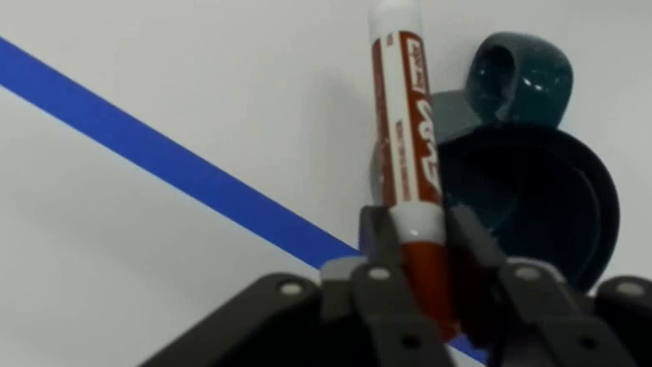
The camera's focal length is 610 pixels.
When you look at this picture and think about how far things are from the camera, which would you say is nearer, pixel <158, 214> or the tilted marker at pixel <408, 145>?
The nearer one is the tilted marker at pixel <408, 145>.
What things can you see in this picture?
a marker, a dark mug, a blue strip, black gripper fingers
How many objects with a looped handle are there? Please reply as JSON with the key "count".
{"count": 1}
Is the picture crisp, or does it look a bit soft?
a bit soft and blurry
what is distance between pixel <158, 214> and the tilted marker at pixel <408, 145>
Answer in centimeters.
Estimated: 21.4 cm.
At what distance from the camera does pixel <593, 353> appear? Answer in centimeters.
9.7 cm or so.
